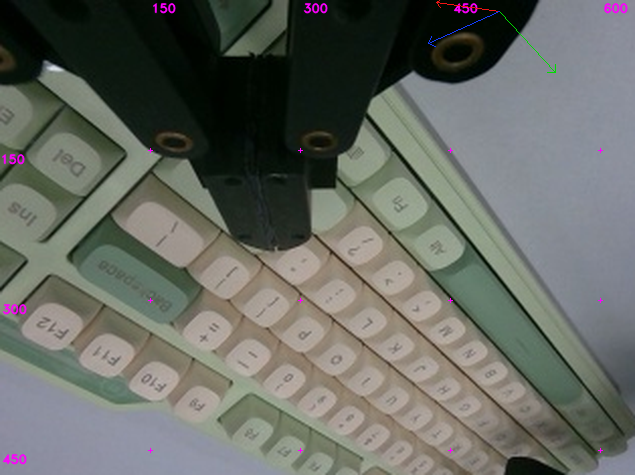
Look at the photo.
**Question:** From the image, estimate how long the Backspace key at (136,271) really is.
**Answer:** 3.5 cm.

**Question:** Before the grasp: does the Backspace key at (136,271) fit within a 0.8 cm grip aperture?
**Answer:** Nope.

